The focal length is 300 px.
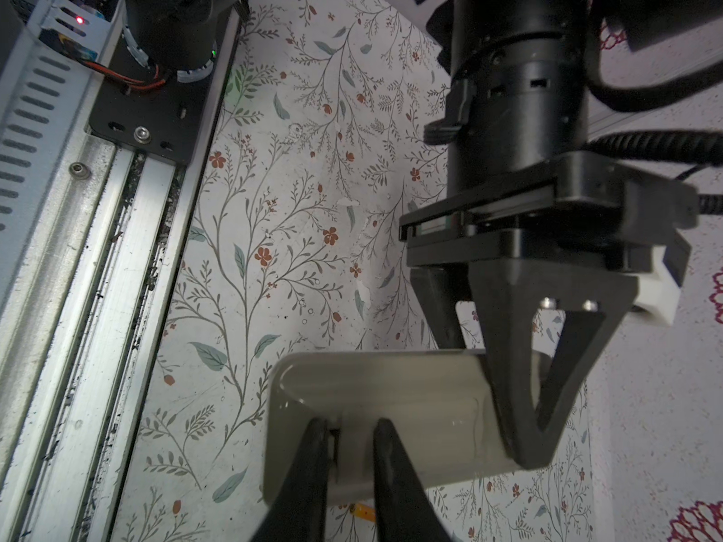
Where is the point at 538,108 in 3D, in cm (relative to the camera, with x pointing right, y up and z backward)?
(6.7, 5.8, -11.6)

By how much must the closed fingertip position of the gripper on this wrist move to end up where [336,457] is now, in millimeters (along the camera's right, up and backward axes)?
(-4, -8, -3)

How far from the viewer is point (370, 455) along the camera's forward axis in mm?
103

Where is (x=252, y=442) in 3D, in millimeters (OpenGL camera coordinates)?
(-94, -138, -261)

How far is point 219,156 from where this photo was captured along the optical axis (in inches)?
10.87

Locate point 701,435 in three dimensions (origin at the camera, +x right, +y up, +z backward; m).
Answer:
(0.538, -0.244, -0.504)

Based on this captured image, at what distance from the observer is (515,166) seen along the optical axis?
0.118 meters

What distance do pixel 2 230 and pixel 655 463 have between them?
0.881 metres

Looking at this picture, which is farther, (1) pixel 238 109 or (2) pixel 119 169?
(1) pixel 238 109

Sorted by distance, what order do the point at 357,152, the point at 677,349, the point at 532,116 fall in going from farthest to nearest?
the point at 677,349 > the point at 357,152 > the point at 532,116

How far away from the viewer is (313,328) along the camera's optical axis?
0.306m

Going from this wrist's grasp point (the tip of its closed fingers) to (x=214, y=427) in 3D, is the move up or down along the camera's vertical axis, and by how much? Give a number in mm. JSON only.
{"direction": "down", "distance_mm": 72}

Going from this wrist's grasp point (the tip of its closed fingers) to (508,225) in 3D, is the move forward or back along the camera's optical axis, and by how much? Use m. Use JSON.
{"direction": "forward", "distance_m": 0.022}

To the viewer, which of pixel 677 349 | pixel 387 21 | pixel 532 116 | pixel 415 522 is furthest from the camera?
pixel 677 349

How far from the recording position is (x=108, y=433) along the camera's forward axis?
0.210 meters

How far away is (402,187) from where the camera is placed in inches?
15.74

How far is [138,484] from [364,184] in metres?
0.328

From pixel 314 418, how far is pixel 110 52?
1.043 ft

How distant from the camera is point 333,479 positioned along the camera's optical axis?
0.098 m

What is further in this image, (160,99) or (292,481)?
(160,99)

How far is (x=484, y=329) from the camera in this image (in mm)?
118

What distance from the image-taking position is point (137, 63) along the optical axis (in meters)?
0.242

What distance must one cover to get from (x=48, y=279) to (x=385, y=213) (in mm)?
310

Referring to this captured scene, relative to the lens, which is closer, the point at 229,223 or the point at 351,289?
the point at 229,223

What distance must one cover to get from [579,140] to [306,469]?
14.2 centimetres

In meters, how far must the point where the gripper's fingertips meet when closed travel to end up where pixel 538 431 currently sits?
0.080

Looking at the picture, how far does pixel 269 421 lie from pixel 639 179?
0.439 feet
